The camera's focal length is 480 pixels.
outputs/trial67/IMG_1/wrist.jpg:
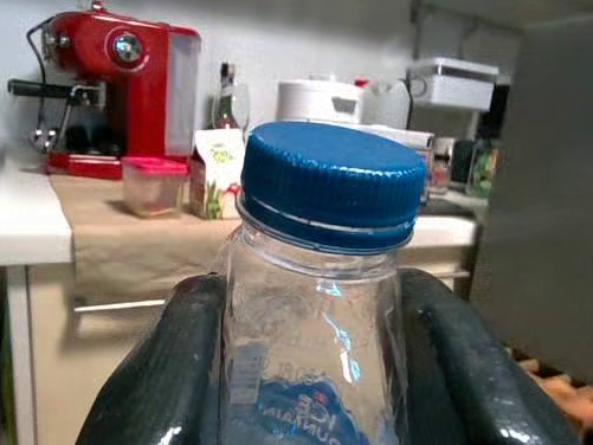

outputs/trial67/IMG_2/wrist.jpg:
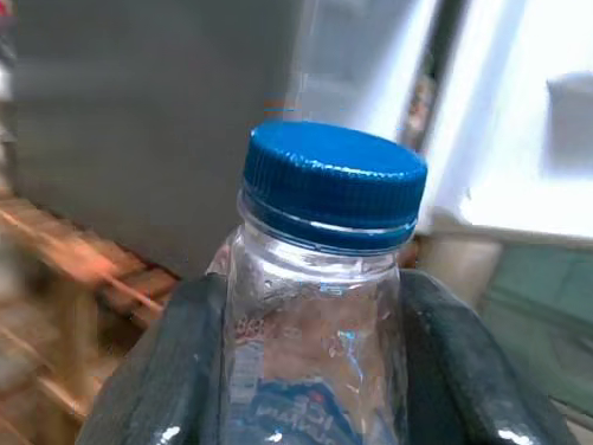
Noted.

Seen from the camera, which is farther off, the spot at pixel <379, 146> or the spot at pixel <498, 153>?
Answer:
spot at pixel <498, 153>
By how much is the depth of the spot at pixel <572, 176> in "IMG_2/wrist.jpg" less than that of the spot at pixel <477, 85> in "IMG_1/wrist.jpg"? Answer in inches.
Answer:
20.2
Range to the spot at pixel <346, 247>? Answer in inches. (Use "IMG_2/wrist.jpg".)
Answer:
2.9
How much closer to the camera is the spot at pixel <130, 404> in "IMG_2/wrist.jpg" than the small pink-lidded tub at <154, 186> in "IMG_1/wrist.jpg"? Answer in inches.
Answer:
20.3
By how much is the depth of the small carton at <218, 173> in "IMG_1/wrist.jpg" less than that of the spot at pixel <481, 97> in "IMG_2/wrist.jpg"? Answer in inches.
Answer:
4.1
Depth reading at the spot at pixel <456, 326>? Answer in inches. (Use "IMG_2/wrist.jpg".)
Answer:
2.9
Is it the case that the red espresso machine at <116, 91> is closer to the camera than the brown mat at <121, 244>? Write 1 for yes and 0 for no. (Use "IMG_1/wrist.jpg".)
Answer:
0
